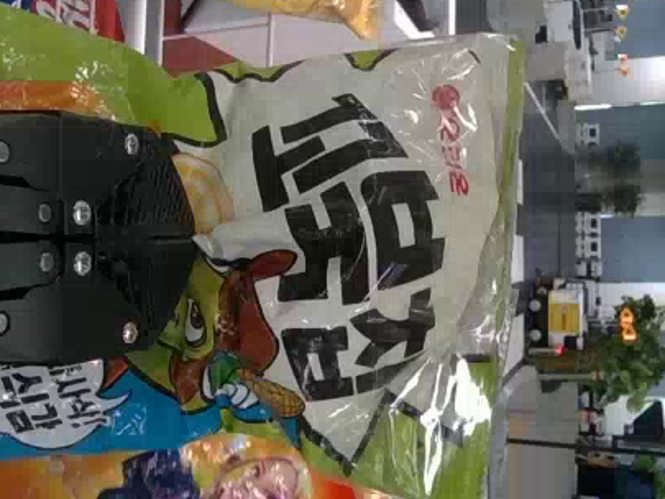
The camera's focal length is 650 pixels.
So how far away from us is pixel (x=242, y=458) in this picture, in inches? Digits only.
Answer: 11.9
Taking 10in as the threshold, is pixel (x=340, y=329) beyond it from the camera?
Answer: nope
what is distance between pixel (x=340, y=329) and pixel (x=242, y=458)
(in inches) Digits only.
Answer: 6.2
